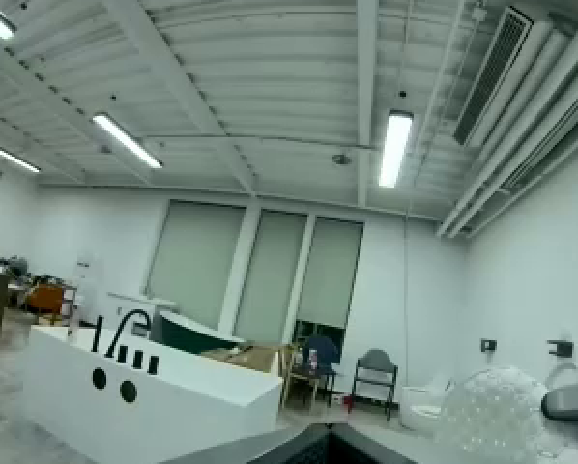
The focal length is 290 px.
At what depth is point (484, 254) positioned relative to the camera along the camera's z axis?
3236mm

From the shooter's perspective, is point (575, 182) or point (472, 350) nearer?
point (575, 182)

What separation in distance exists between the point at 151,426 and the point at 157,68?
8.805 ft

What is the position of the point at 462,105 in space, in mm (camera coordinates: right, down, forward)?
(1445, -1137, 2199)

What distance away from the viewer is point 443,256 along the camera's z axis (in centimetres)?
390.5

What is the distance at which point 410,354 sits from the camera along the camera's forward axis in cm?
355.4

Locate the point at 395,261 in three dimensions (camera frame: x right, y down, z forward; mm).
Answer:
(1538, 413, 4040)

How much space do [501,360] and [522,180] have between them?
179.6 centimetres

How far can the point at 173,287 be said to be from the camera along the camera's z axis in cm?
473.8

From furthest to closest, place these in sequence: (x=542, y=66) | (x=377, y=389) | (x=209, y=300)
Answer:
(x=209, y=300), (x=377, y=389), (x=542, y=66)

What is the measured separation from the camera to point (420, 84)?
216.6 centimetres

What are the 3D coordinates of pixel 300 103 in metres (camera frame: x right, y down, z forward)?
(0.096, -1.266, 2.816)

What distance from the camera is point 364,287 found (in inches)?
158.61

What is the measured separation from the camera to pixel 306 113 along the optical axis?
9.623 ft

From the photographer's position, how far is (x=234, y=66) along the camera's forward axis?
99.34 inches

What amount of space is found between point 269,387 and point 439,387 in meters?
2.47

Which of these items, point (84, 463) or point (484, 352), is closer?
point (84, 463)

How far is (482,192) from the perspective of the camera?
282.6cm

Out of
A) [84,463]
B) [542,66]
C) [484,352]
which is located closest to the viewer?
[84,463]

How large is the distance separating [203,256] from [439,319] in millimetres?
3799

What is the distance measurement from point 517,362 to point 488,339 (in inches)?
26.64

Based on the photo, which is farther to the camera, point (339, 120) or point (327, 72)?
point (339, 120)

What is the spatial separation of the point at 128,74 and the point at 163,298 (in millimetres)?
3375
